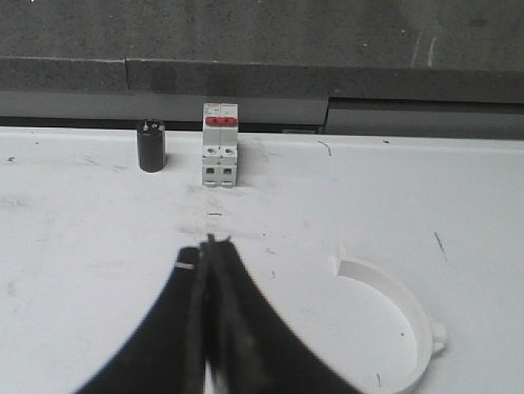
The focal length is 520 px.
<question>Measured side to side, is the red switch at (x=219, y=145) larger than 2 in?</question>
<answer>Nope</answer>
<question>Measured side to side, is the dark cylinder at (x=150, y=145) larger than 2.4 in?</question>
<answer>Nope</answer>
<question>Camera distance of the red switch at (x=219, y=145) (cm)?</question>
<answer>About 52.4 cm</answer>
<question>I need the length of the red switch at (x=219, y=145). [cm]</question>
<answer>About 8.5 cm</answer>
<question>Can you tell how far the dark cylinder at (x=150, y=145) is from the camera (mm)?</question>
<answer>About 540 mm</answer>
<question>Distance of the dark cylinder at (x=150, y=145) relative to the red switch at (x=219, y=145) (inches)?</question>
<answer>About 2.9 in</answer>
